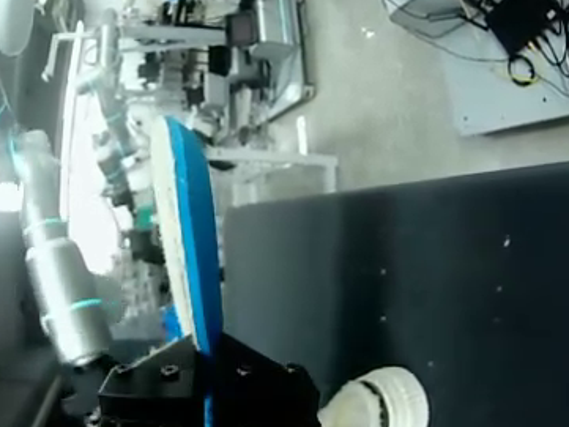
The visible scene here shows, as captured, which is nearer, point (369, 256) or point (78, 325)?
point (369, 256)

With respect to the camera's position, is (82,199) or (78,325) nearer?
(78,325)

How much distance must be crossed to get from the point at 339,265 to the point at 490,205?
19.0 centimetres

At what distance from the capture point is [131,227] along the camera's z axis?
4.892 meters

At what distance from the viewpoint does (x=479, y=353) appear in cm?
18.3

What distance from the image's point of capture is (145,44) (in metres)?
1.896

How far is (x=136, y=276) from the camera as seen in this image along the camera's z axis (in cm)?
492.8

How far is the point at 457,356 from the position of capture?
200 millimetres

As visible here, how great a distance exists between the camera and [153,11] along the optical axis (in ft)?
12.417

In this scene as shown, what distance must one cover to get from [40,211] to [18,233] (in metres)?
4.849

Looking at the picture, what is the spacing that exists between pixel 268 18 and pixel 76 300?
1857 millimetres

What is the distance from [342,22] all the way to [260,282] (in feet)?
4.800

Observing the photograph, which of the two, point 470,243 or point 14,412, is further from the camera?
point 14,412

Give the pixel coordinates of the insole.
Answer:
[189, 235]

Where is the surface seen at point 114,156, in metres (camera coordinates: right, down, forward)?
(-0.751, -0.262, 1.336)

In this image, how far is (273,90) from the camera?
7.033 ft

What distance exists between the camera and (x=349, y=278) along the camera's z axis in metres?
0.335

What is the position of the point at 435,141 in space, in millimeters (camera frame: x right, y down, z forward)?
(538, -246, 1060)
